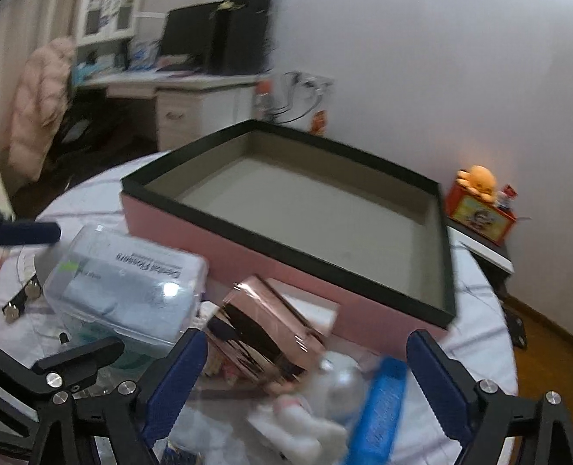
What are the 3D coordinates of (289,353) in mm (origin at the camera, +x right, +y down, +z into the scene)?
(1, 54, 112)

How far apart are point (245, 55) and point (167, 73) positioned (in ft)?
1.520

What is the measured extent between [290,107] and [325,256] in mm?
1336

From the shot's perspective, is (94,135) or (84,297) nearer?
(84,297)

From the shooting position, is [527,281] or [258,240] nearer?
[258,240]

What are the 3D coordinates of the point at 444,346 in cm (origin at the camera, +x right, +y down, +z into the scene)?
(13.0, 9.2, 17.8)

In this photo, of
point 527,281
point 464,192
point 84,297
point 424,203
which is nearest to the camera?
point 84,297

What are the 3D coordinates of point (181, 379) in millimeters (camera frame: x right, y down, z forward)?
(-37, 49, 76)

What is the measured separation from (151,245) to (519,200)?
153.3cm

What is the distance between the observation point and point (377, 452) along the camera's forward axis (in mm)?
101

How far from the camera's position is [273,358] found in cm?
11.2

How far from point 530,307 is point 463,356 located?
175.4 centimetres

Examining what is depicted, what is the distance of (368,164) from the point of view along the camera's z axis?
346mm

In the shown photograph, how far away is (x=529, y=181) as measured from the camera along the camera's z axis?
0.910 m

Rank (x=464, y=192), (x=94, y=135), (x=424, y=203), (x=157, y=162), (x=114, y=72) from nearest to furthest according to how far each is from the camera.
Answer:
(x=157, y=162) → (x=424, y=203) → (x=464, y=192) → (x=94, y=135) → (x=114, y=72)

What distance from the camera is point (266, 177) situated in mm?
343

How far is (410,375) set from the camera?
0.156 meters

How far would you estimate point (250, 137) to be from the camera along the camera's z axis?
15.12 inches

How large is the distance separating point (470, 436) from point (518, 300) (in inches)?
71.97

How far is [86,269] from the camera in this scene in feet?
0.366

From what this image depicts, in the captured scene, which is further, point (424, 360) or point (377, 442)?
point (377, 442)

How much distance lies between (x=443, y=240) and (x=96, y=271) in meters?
0.266

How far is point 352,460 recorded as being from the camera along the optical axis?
0.098 m
